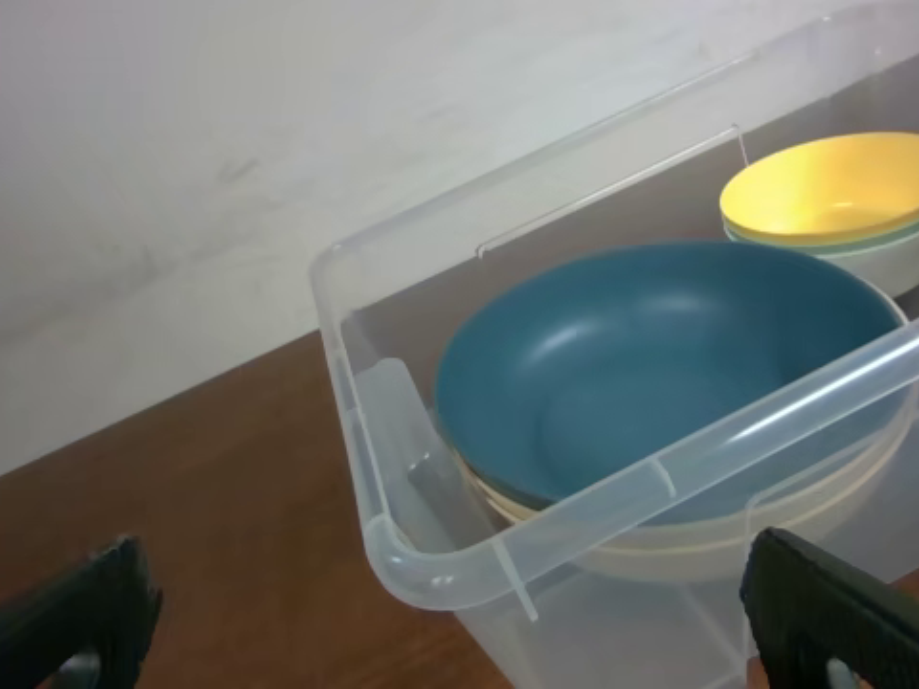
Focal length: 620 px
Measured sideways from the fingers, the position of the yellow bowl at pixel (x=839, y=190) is 24.8 cm to the right.
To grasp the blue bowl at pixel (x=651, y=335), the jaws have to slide right.
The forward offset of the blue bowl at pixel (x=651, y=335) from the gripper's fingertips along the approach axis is 25.5 cm.
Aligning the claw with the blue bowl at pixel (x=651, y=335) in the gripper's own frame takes 11.3 cm to the right and 8.1 cm down.
